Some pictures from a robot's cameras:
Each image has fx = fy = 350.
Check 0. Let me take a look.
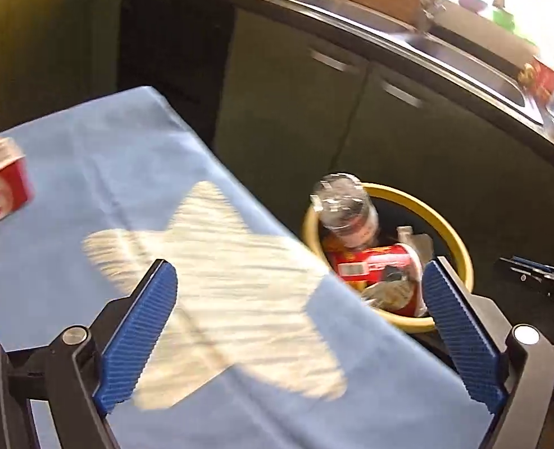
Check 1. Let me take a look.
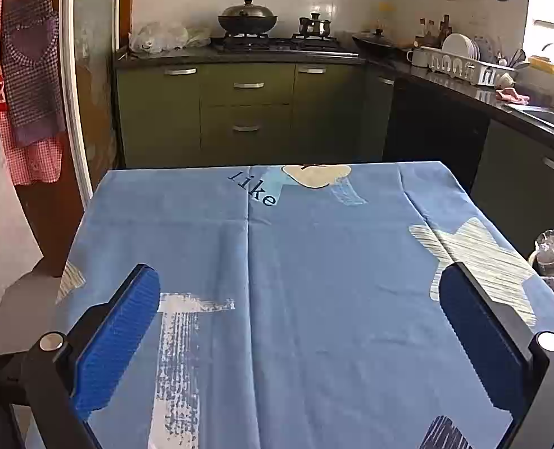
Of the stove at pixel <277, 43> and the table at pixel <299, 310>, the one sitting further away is the stove.
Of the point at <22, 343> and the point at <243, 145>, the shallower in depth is the point at <22, 343>.
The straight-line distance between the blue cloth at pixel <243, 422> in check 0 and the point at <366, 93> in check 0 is 0.69 meters.
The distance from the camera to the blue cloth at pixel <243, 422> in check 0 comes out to 0.20 meters.
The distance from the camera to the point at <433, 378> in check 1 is 0.28 meters.
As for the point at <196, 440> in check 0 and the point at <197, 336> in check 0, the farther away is the point at <197, 336> in check 0.
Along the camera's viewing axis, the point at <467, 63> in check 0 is 0.84 meters out.
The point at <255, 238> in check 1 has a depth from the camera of 0.45 meters.
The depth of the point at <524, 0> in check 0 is 0.75 meters.
